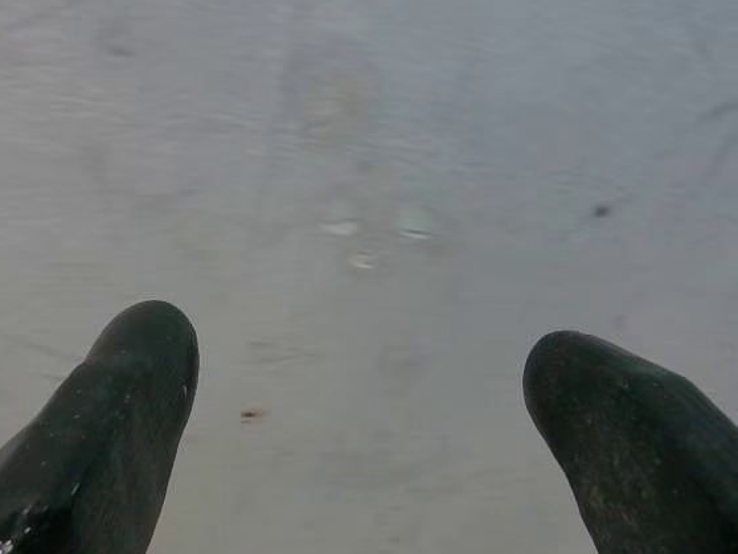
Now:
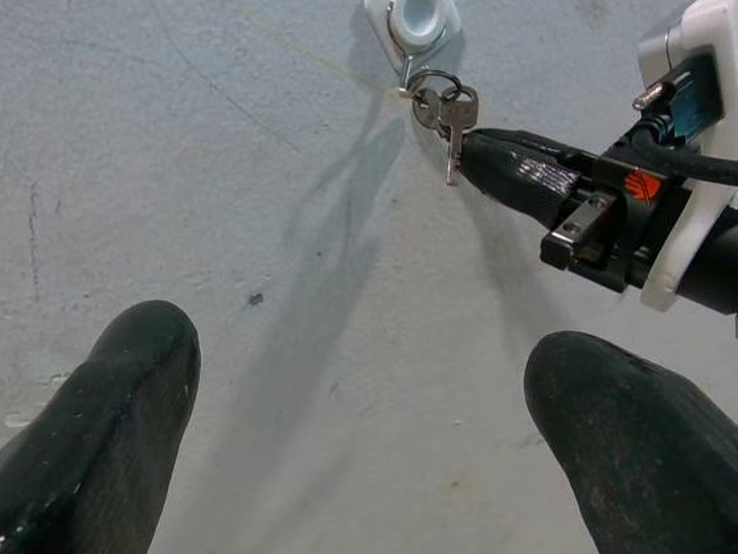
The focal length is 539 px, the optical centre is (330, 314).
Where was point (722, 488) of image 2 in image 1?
on the gripper
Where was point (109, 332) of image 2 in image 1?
on the gripper
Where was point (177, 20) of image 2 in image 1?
out of view
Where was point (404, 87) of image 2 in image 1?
out of view
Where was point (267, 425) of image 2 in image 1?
[521, 330]
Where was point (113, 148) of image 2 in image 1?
[526, 34]
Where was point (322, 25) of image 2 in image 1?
out of view
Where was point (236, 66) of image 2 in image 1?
out of view
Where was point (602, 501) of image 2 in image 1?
on the gripper
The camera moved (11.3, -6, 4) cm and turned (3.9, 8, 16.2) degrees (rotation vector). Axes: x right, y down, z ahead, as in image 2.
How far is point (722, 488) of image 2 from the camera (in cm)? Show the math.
Match in image 1: it moves with the camera, so can't triangulate
Estimated depth: about 6.1 cm
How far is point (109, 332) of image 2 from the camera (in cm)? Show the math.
Match in image 1: it moves with the camera, so can't triangulate
Estimated depth: about 8.9 cm
